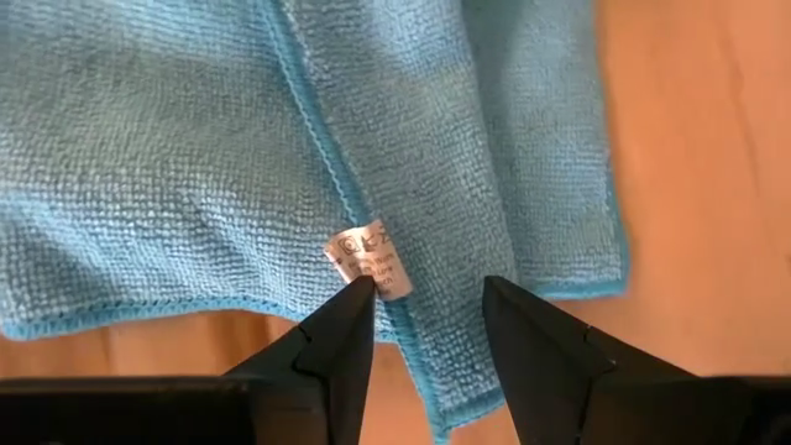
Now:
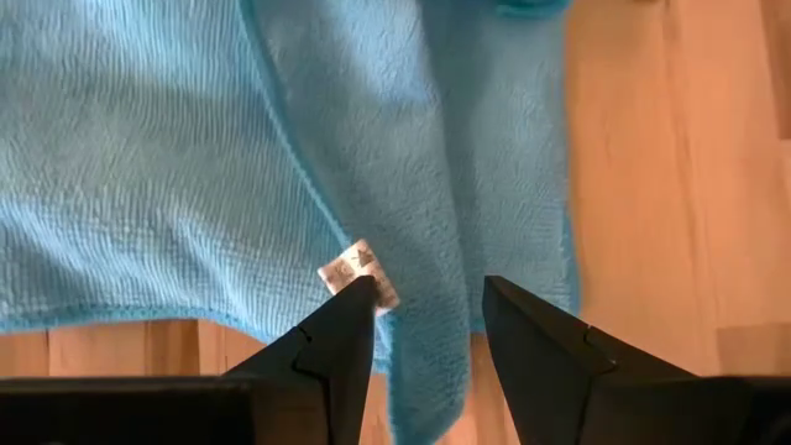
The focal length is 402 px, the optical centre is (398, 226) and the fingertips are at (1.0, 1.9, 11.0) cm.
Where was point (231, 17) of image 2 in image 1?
out of view
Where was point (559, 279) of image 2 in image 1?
[607, 239]
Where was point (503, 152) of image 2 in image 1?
[539, 108]
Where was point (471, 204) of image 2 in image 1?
[510, 164]
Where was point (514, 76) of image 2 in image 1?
[545, 24]
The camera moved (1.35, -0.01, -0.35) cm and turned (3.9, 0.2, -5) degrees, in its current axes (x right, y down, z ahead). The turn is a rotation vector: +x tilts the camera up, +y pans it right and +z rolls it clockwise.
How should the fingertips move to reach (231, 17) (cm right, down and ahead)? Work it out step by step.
Same point in image 1: out of view, so can't triangulate
Depth ≈ 13.2 cm
Right of the camera = (x - centre x) · depth / focal length = (231 - 398) · 13.2 / 402 = -5.5 cm
Down from the camera = (y - centre y) · depth / focal length = (17 - 226) · 13.2 / 402 = -6.9 cm
Offset = (right, down, depth) - fingertips = (-5.5, -6.9, 13.2) - (1.0, 1.9, 11.0) = (-6.5, -8.8, 2.2) cm
If I closed now, would that point be between the fingertips? no
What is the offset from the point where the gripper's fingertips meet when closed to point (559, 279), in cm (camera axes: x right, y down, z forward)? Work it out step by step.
Same point in image 1: (607, 239)
Lens distortion: small
With the camera's turn undone = (607, 239) rotated by (-3.9, -0.2, 5) degrees = (603, 285)
Parallax in x = 603 - 559 = 44 px
Pixels from centre = 603 - 398 = 205 px
Depth = (focal length · move right - pixels from centre · move ahead) / parallax = (402 · 1.35 - 205 · (-0.35)) / 44 = (542.7 - (-71.75)) / 44 = 614.45 / 44 = 14.0 cm
Right of the camera = (x - centre x) · depth / focal length = (559 - 398) · 14.0 / 402 = 5.6 cm
Down from the camera = (y - centre y) · depth / focal length = (279 - 226) · 14.0 / 402 = 1.8 cm
Offset = (right, down, depth) - fingertips = (5.6, 1.8, 14.0) - (1.0, 1.9, 11.0) = (4.6, -0.1, 3.0) cm
If I closed now, would that point be between the fingertips? no
